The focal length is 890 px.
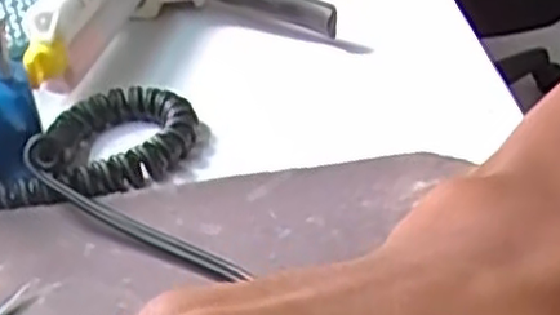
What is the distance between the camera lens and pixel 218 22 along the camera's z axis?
18.37 inches

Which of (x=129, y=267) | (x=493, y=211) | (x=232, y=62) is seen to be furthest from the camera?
(x=232, y=62)

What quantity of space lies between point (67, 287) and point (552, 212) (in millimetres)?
179

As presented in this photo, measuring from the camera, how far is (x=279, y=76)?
1.597 feet

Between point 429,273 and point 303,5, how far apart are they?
0.285 meters

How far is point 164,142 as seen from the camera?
35.7 cm

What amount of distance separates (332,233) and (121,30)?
214mm

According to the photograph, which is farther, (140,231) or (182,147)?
(182,147)

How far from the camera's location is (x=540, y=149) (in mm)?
229

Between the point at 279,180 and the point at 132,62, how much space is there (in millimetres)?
186

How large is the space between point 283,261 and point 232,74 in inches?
8.46

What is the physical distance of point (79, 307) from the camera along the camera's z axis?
0.298 m

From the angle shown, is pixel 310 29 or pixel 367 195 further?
pixel 310 29

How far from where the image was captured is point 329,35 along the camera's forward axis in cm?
42.7

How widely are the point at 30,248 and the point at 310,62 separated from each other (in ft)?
0.622

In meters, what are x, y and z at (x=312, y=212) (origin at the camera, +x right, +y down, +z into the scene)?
(0.012, 0.020, 0.322)

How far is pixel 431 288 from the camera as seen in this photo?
154mm

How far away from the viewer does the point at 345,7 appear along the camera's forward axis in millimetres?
515

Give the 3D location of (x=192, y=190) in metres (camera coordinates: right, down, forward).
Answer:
(-0.033, 0.012, 0.340)

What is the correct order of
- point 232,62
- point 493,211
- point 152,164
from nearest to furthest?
point 493,211 < point 152,164 < point 232,62

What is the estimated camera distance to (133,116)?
392mm

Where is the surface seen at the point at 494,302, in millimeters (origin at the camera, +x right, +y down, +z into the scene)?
(37, 25, 154)

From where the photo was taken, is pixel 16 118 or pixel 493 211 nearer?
pixel 493 211
